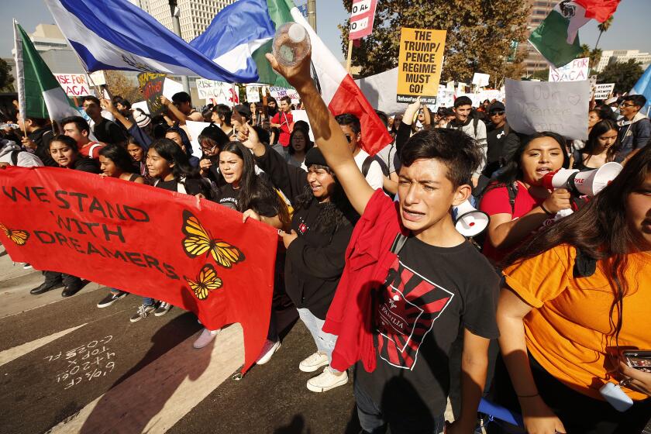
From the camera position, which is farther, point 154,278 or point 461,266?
point 154,278

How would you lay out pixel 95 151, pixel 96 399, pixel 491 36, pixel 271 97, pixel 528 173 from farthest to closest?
pixel 491 36 > pixel 271 97 > pixel 95 151 > pixel 96 399 > pixel 528 173

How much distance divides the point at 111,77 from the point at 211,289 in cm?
4041

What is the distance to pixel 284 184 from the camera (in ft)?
9.10

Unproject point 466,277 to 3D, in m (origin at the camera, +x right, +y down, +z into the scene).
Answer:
(0.57, 0.24, 1.29)

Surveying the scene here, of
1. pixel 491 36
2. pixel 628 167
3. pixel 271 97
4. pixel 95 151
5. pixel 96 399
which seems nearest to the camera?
pixel 628 167

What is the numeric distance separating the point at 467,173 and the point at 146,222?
258 centimetres

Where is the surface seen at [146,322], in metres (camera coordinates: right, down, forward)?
(-2.03, 1.20, 3.62)

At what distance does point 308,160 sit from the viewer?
6.92ft

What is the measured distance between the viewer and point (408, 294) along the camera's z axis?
1.38 meters

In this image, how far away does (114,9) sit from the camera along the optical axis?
3.12 m

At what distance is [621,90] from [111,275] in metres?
53.4

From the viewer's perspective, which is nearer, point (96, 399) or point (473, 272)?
point (473, 272)

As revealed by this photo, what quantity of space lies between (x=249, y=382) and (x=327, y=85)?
2.54m

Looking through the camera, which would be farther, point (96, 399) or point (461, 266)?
point (96, 399)

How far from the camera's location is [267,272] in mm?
2395

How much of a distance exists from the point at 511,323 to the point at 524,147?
4.44ft

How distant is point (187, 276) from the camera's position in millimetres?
2773

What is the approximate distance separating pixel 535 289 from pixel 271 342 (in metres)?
2.43

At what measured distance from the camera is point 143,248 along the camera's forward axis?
285 centimetres

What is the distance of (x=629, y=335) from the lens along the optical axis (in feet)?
4.05

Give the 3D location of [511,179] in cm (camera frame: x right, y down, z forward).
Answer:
(129, -26, 222)

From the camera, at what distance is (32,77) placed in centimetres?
428
